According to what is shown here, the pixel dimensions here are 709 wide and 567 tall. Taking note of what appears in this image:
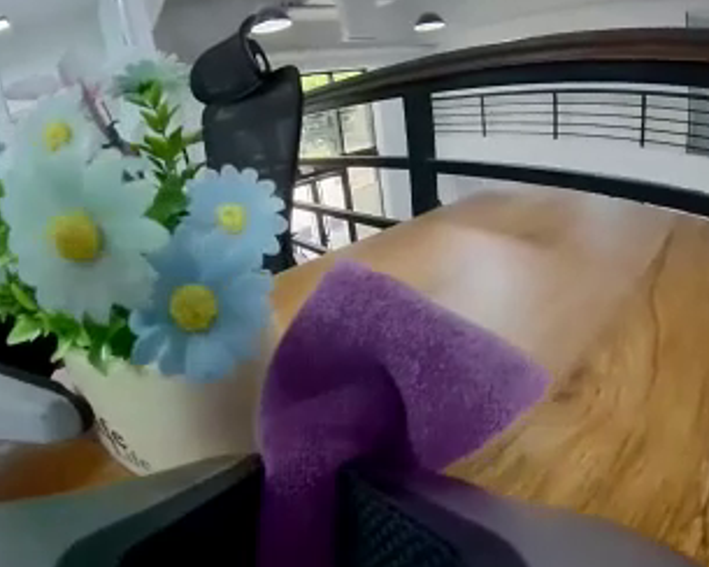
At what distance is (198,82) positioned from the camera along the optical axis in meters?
0.841

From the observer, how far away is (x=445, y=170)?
0.785 m

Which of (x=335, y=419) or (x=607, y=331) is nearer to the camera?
(x=335, y=419)

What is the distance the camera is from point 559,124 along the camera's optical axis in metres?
4.950

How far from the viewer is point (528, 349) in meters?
0.207

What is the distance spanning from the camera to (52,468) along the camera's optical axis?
152mm

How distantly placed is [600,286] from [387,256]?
0.196m

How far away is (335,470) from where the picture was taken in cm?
9.4

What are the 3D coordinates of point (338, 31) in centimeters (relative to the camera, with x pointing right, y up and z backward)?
(-15.1, 382.2, -463.5)

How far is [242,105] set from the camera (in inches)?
30.77

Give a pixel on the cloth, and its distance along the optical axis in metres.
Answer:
(366, 370), 0.102 metres

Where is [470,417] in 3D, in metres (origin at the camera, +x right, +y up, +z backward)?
(0.036, -0.040, -0.101)

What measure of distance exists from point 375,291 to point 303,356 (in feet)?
0.096

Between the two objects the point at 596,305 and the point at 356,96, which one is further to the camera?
the point at 356,96

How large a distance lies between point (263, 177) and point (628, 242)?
717 millimetres

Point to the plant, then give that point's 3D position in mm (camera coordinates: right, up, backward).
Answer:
[101, 275], at (-75, 2, -88)

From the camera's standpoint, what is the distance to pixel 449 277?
0.301 meters

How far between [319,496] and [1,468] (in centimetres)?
23.5

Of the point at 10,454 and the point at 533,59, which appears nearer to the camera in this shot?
the point at 10,454
